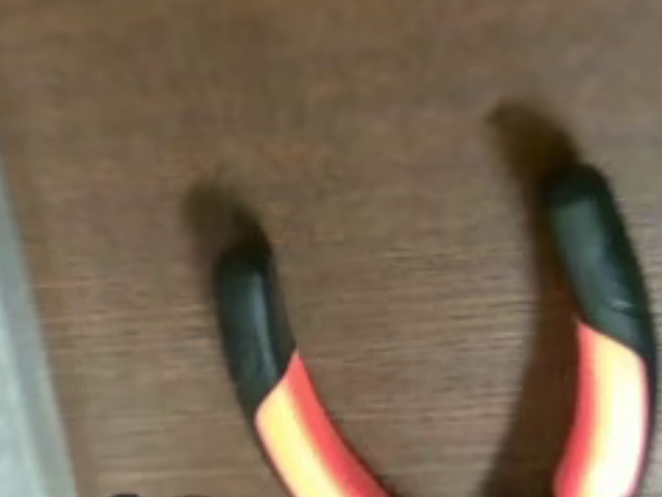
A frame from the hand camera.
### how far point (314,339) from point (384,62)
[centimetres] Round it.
That's roughly 6 cm.

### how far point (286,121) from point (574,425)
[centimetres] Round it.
That's roughly 8 cm.

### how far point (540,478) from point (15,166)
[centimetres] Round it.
That's roughly 13 cm.

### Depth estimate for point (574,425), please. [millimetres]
About 179 mm.

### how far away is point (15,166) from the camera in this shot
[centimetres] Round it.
Close to 18 cm.

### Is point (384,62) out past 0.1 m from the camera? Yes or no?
Yes

